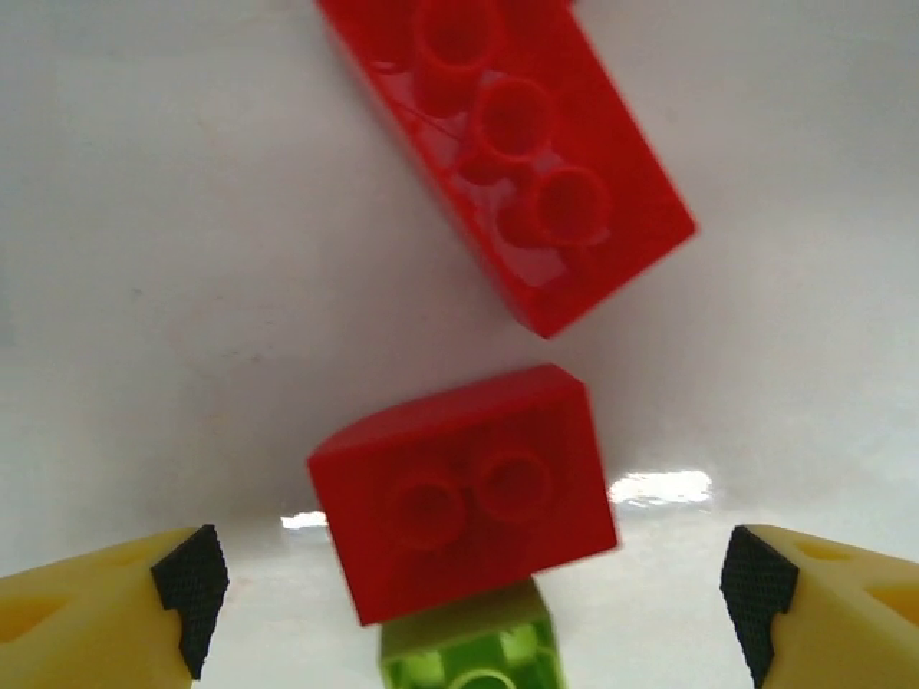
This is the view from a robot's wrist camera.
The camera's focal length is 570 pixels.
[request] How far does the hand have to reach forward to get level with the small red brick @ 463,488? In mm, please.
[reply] roughly 8 mm
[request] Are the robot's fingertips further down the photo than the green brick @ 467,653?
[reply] no
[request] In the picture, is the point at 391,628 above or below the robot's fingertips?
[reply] below
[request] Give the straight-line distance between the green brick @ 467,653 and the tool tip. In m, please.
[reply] roughly 0.024 m
